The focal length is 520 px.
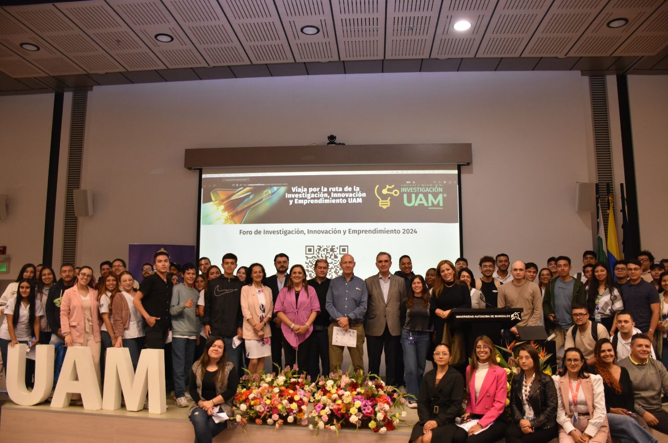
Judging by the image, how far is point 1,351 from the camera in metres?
5.06

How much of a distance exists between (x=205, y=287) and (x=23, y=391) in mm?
1794

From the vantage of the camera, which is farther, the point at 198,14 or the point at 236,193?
the point at 236,193

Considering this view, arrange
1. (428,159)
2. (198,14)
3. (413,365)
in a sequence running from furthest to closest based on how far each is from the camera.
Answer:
(428,159) → (198,14) → (413,365)

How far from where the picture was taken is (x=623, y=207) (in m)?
6.67

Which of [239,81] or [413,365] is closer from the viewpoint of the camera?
[413,365]

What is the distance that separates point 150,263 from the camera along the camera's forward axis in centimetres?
693

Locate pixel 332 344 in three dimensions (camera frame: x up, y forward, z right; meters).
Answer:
(-1.17, 4.91, -0.01)

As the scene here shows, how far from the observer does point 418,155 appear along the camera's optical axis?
22.8ft

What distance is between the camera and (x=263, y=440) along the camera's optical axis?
13.2 feet

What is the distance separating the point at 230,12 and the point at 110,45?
5.65ft

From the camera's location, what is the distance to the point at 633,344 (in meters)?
3.95

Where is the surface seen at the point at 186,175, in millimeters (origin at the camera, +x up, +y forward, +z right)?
(657, 7449, -2128)

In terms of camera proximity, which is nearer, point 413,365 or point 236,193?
point 413,365

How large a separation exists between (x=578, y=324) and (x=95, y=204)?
6536 mm

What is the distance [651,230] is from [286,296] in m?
5.02

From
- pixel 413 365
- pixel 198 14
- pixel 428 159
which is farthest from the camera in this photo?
pixel 428 159

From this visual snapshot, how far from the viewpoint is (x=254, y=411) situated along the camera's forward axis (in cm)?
406

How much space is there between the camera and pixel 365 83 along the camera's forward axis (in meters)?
7.37

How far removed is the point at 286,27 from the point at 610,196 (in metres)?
4.66

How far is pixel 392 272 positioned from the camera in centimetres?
674

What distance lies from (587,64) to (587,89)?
0.40m

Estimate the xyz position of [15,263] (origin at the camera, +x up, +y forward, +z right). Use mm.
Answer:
(-624, 7688, -4721)
